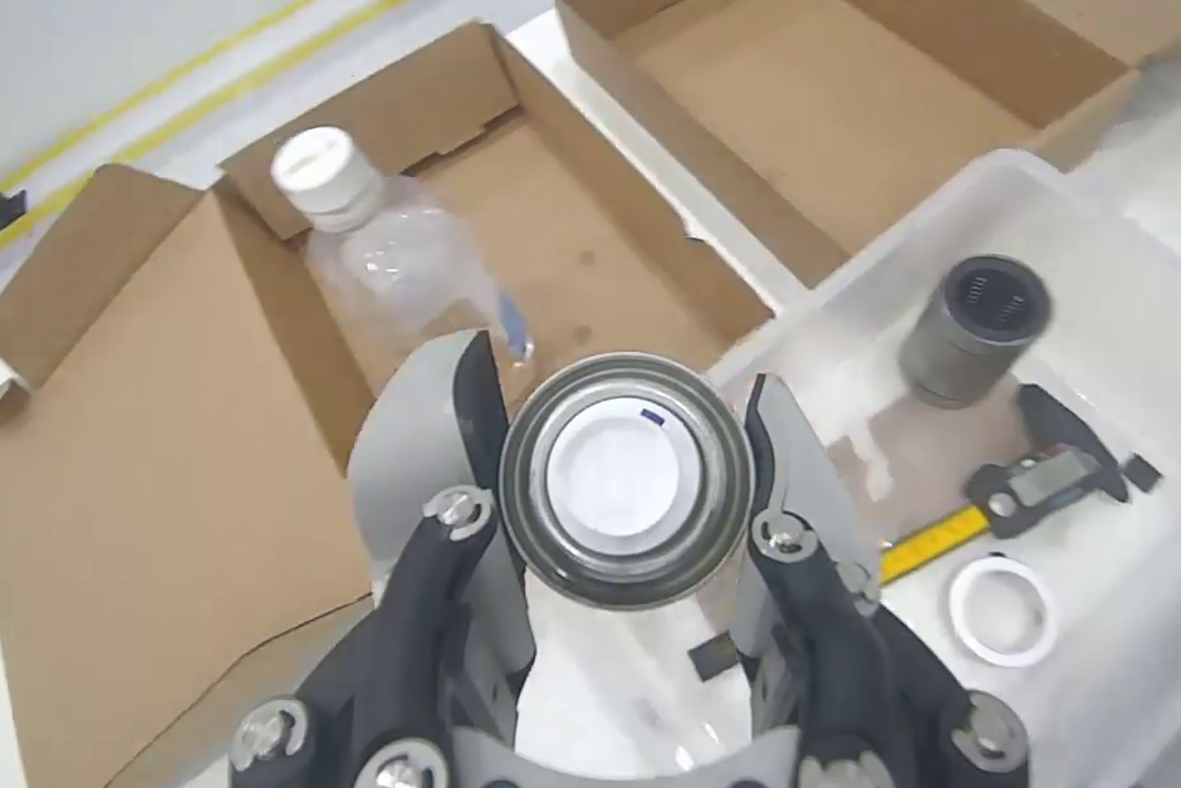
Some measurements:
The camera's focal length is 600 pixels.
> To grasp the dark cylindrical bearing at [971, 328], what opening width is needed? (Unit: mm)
around 51 mm
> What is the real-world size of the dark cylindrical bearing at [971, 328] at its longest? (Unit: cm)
around 8.6 cm
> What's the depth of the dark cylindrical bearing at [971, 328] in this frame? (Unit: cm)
around 26.7 cm
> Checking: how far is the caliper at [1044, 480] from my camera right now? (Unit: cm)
around 28.8 cm
